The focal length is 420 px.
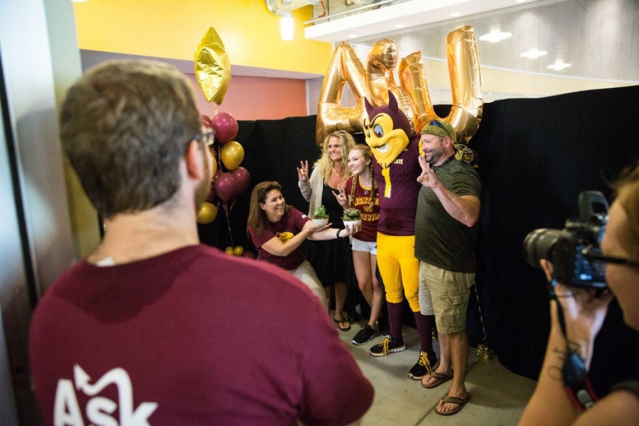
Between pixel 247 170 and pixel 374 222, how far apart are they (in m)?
1.77

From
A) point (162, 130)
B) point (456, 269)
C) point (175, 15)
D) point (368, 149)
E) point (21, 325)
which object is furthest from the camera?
point (175, 15)

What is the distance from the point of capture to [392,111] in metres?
2.58

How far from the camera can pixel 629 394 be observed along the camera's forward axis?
626mm

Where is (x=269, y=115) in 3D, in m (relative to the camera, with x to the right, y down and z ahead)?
(-0.86, -1.68, 7.27)

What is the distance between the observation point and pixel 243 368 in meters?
0.61

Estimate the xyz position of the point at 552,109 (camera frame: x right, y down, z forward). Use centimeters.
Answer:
(122, -54, 222)

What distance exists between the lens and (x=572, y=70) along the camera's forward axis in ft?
15.3

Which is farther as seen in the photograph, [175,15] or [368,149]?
[175,15]

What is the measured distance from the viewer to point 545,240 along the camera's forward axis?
0.91 meters

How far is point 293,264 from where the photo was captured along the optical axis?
9.05 ft

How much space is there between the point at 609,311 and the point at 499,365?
83 cm

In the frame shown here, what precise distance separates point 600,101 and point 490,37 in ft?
12.0

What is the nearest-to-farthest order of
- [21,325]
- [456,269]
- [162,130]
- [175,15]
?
1. [162,130]
2. [21,325]
3. [456,269]
4. [175,15]

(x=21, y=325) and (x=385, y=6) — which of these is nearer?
(x=21, y=325)

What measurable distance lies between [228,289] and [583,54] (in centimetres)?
525

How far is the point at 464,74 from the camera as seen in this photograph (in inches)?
98.9

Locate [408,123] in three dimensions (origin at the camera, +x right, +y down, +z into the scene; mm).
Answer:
(558, -562, 2650)

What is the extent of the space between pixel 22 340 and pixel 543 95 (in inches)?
213

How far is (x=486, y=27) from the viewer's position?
527 centimetres

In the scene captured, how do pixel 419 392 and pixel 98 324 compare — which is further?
pixel 419 392

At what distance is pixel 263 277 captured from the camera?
0.64 metres

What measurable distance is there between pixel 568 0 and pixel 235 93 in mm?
4598
